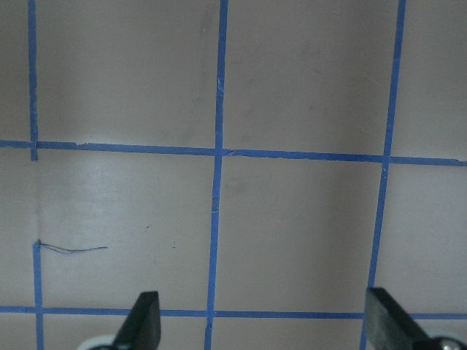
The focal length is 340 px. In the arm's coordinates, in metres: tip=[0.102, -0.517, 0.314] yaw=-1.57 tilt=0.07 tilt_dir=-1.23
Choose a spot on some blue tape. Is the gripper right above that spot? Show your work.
Blue tape: pixel (33, 127)
Going straight down, the gripper lands at: (230, 198)
Error right in the picture ≈ -0.261 m
Error up in the picture ≈ 0.105 m
Picture right, in the arm's axes = (cos(yaw), sin(yaw)) = (cos(-1.57), sin(-1.57)) = (0.001, -1.000)
Picture up, in the arm's axes = (-sin(yaw), cos(yaw)) = (1.000, 0.001)
Move = error right × picture right + error up × picture up = -0.261 × (0.001, -1.000) + 0.105 × (1.000, 0.001) = (0.105, 0.261) m
New position = tip + move = (0.102, -0.517) + (0.105, 0.261) = (0.207, -0.256) m
Length of the move = √(0.105² + 0.261²) = 0.281 m
Lined up (within 0.02 m)? 0.281 ≥ 0.02, so no
